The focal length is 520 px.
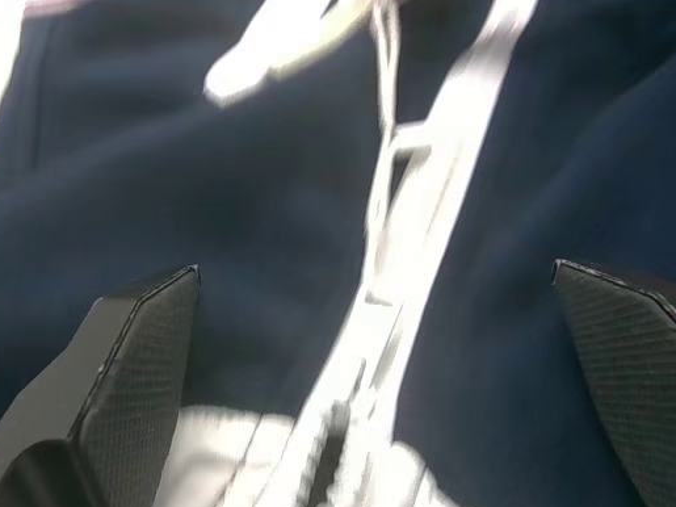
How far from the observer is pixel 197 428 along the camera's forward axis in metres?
0.09

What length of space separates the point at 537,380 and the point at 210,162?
0.08 metres

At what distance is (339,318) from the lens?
0.359 ft

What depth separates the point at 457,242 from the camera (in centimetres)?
12.0

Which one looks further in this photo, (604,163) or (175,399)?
(604,163)

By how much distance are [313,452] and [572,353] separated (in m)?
0.05

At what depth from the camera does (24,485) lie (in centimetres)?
5.5

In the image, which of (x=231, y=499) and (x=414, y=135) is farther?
(x=414, y=135)

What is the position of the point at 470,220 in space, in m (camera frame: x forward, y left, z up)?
(0.123, -0.031, 0.008)

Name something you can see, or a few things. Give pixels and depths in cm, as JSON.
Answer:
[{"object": "zipper", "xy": [424, 216], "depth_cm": 12.5}]

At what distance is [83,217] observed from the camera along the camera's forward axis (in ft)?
0.34

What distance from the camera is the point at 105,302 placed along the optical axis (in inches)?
2.92

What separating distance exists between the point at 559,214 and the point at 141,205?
0.285ft

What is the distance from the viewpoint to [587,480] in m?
0.09

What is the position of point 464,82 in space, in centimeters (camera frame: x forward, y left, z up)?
(14.8, -3.6, 4.9)

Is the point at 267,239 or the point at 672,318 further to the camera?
the point at 267,239

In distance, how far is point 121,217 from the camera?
10.6 centimetres

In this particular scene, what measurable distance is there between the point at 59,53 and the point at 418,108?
0.345ft
